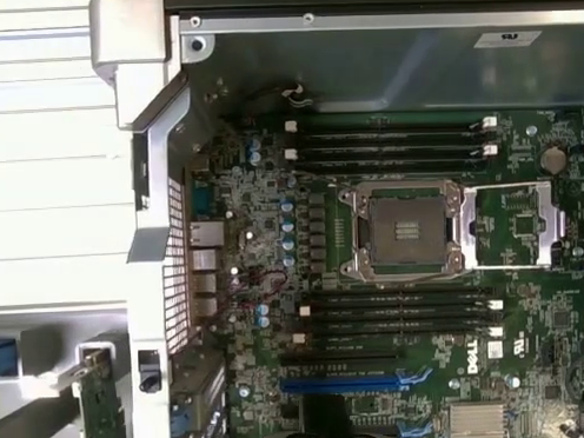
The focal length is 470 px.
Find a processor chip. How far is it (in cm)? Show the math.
Pixel: (407, 226)
Endpoints: (370, 231), (445, 231)
Size in the image = 445 − 370 = 75 px
True size ≈ 5.7 cm
Distance from the camera = focal length × true size ÷ size in the image = 470 × 5.7 ÷ 75 = 35.7 cm
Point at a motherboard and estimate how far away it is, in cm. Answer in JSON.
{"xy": [397, 267], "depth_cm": 35.7}
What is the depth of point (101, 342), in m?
0.345
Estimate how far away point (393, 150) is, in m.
0.352
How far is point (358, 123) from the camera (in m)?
0.351
